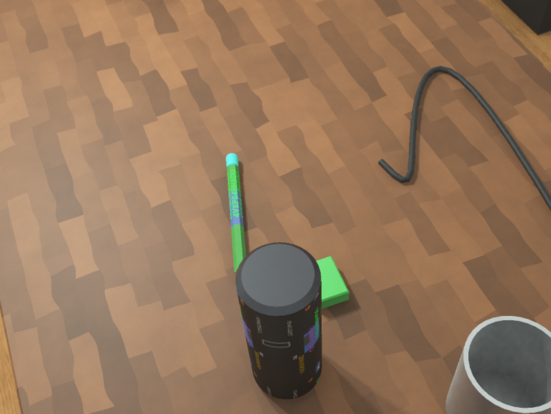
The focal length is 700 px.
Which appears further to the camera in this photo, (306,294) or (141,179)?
(141,179)

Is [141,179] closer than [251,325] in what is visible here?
No

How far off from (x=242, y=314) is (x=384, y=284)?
0.17 meters

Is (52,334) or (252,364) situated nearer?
(252,364)

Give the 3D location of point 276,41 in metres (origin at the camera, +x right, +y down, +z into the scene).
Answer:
(0.001, -0.181, 0.769)

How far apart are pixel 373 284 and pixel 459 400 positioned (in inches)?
5.24

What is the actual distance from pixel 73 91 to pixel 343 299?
1.230ft

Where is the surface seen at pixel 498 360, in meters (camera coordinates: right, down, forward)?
(0.161, 0.111, 0.505)

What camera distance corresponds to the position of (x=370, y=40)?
2.498 feet

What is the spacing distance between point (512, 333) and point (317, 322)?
0.443ft

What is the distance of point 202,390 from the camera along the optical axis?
1.730 ft

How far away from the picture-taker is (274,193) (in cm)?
63.9

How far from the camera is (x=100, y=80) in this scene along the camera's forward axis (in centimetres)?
74.6

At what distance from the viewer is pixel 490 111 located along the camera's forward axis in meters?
0.68

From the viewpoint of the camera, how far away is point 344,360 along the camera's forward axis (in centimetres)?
53.6

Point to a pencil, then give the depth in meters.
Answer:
(235, 210), 0.617 meters

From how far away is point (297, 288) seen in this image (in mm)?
421

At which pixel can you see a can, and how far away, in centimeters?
(282, 317), 41.7 centimeters

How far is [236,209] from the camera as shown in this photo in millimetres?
617
